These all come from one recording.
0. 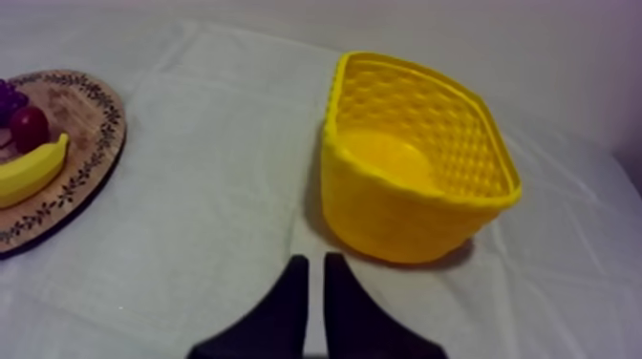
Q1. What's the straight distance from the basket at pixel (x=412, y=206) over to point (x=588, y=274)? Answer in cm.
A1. Approx. 32 cm

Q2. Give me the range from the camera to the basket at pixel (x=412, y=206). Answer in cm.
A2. Approx. 26 cm

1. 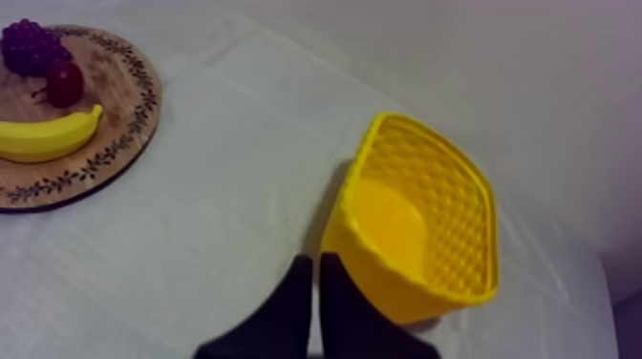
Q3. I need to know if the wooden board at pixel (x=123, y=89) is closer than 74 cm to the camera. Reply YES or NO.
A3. YES

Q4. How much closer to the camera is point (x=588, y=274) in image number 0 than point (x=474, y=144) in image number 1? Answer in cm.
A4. 26 cm

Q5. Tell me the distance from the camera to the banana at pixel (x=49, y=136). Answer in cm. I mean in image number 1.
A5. Approx. 27 cm

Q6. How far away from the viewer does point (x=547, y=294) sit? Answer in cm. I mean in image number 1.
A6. Approx. 53 cm

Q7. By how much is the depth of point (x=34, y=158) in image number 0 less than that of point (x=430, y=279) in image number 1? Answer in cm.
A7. 15 cm

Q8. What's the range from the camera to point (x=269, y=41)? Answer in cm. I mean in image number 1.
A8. Approx. 59 cm

